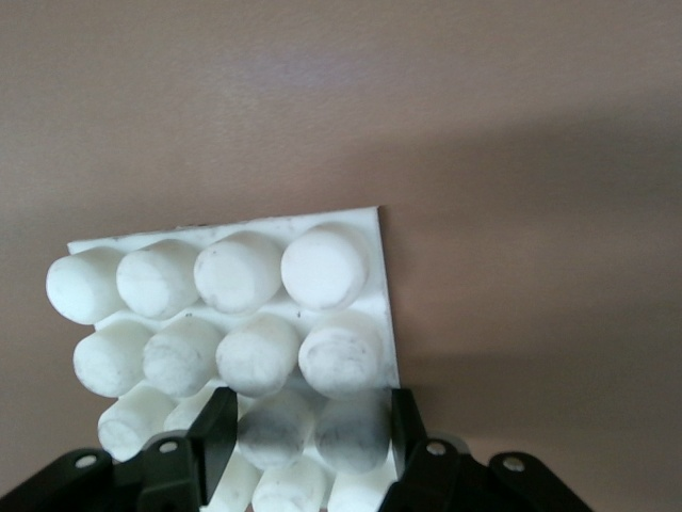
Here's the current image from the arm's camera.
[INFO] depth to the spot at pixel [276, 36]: 13.4cm.
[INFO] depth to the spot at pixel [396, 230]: 14.4cm.
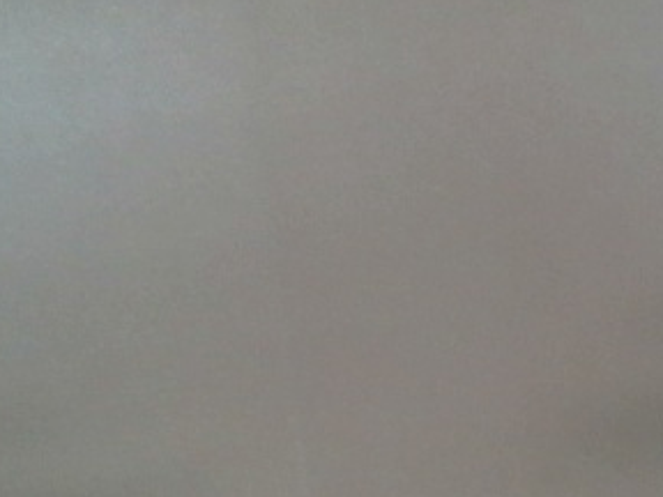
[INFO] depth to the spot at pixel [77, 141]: 57.1cm.
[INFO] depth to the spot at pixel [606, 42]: 52.4cm.
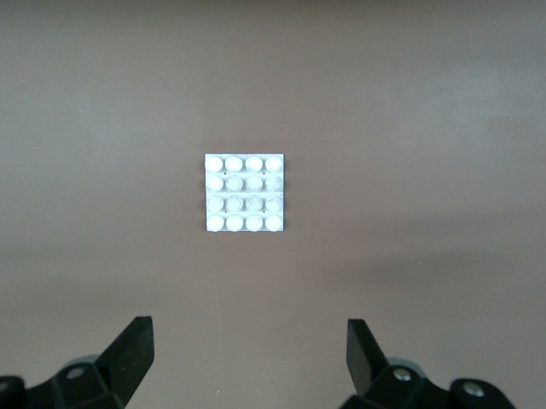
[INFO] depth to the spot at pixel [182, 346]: 58.7cm.
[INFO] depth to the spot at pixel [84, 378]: 10.3cm.
